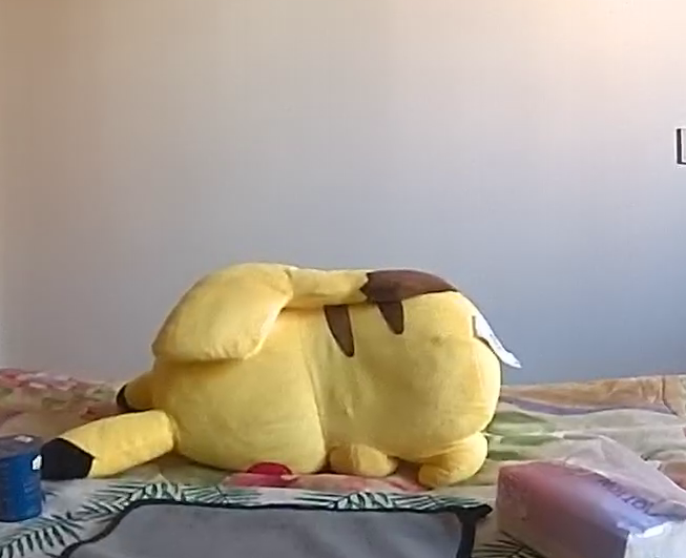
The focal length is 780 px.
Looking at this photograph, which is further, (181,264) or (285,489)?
(181,264)

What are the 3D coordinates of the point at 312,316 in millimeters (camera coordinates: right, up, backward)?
(-32, -40, -827)

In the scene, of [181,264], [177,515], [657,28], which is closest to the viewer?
[177,515]

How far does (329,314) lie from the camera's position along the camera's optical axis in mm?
829

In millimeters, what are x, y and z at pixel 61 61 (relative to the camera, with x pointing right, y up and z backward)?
(-728, 594, -1900)

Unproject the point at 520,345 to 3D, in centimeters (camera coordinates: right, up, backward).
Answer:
(40.8, -14.6, -175.9)

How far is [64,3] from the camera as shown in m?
1.885

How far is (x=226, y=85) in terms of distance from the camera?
1.831 metres

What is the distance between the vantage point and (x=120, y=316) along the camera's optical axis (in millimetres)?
1952

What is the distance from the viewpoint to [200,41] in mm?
1829

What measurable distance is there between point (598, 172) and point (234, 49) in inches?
35.05

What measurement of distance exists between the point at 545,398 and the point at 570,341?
30.96 inches

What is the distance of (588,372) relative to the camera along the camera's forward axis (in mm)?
1734

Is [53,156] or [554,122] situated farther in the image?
[53,156]

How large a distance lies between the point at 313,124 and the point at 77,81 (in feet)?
2.105

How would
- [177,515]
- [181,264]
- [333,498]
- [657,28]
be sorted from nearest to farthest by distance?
[177,515] < [333,498] < [657,28] < [181,264]

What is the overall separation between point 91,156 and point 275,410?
1.351 metres

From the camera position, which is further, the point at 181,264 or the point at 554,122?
the point at 181,264

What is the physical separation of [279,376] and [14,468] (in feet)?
0.938

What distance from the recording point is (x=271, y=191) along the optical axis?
1.838 meters

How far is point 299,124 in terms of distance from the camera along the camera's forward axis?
1.807m

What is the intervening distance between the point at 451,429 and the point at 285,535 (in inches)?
9.99

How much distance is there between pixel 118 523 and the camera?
590mm
